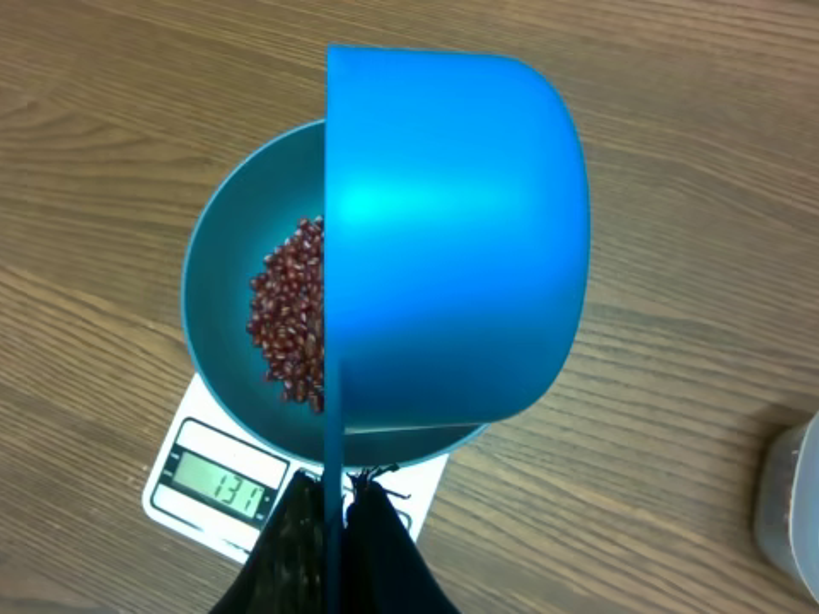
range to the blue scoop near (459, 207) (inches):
3.6
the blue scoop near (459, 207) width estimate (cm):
4.6
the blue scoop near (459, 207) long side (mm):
71
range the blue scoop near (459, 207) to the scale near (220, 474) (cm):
26.8
